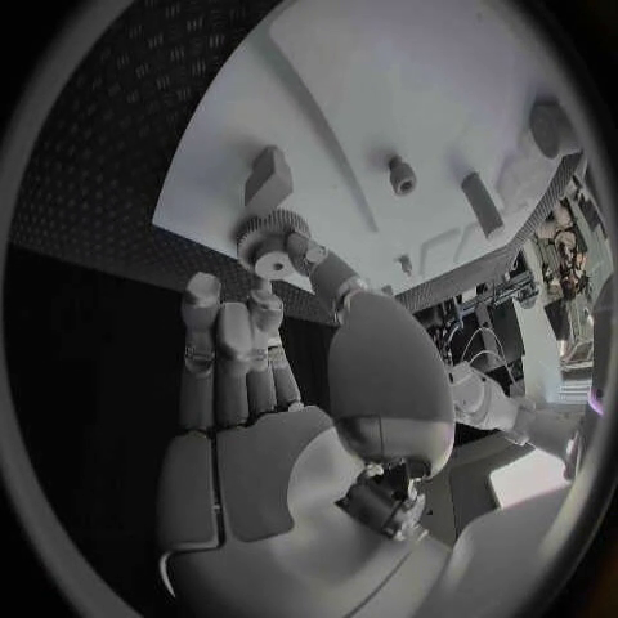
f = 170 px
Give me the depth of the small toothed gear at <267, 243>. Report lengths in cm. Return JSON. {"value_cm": 12.2}
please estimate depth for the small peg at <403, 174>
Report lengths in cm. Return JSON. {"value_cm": 6.7}
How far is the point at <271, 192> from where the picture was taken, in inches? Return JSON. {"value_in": 2.7}
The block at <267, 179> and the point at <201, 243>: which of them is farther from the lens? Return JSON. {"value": "point at <201, 243>"}
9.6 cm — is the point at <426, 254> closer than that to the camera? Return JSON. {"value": false}
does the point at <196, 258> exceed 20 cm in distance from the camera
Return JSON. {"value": false}
